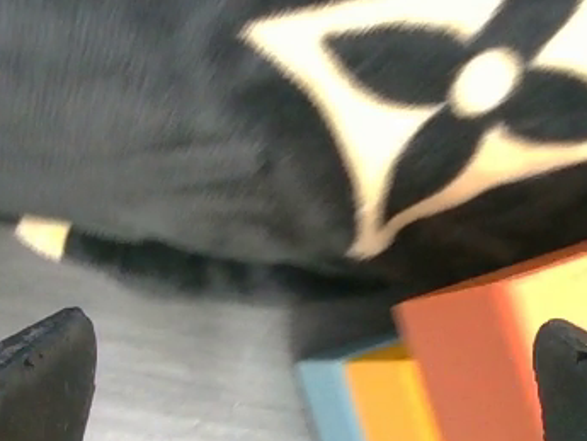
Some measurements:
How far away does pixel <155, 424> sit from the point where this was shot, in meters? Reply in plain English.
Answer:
The distance between the lens and pixel <155, 424> is 0.363 m.
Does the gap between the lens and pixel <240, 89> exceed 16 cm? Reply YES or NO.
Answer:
YES
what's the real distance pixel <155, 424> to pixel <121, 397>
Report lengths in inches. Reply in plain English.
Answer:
The Euclidean distance from pixel <155, 424> to pixel <121, 397> measures 0.8 in.
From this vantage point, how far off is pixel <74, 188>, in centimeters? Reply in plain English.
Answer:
The z-distance from the camera to pixel <74, 188> is 26.9 cm.
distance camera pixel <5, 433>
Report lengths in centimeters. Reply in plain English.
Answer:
Relative to the camera, pixel <5, 433> sits at a depth of 10.7 cm.
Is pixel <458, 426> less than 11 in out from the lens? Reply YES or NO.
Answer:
YES
